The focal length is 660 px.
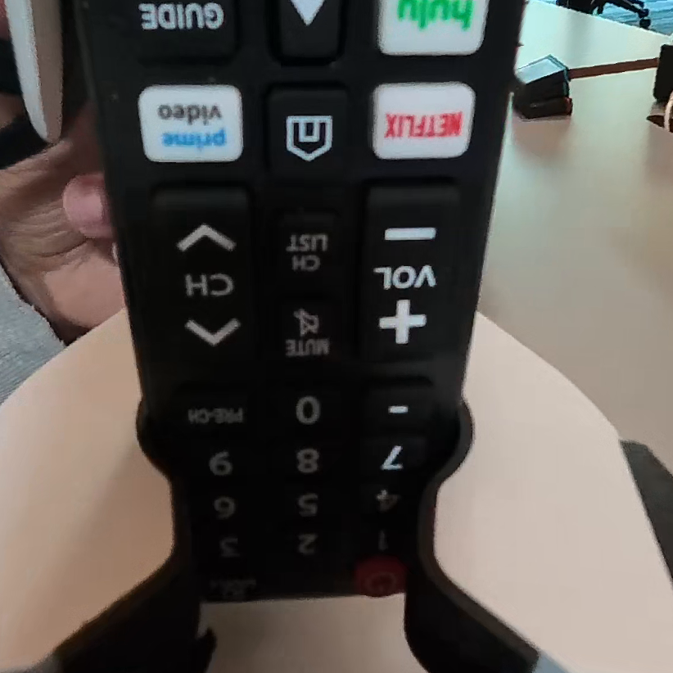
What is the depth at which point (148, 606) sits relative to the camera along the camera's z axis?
0.068 meters

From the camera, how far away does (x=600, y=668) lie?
2.57 inches

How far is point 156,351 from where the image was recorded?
0.082 metres

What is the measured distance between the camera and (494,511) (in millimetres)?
82

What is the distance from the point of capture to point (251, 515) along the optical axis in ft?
0.317

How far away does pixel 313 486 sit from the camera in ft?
0.311

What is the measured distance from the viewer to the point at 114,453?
0.087 meters
